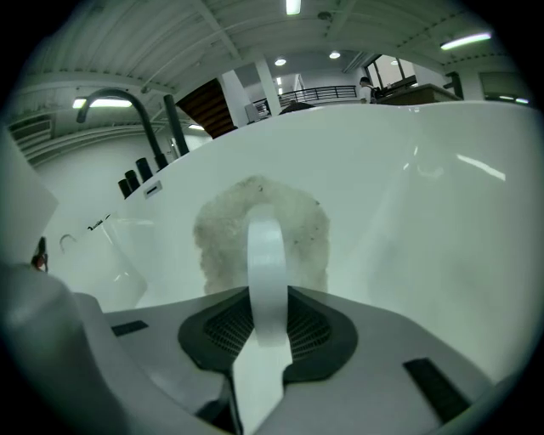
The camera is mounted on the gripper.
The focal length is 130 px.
further back: the spot at x=240, y=113 or the spot at x=168, y=143 ... the spot at x=168, y=143
the spot at x=190, y=257/the spot at x=278, y=121 farther from lens ... the spot at x=190, y=257
depth at the spot at x=185, y=122 ... 3203 millimeters
3D dist the spot at x=190, y=257 to the spot at x=278, y=121 ... 397 millimeters
measured distance the spot at x=168, y=143 to the spot at x=185, y=122 ... 880 millimeters
the spot at x=317, y=210 to the spot at x=268, y=184 dist ... 73 millimeters
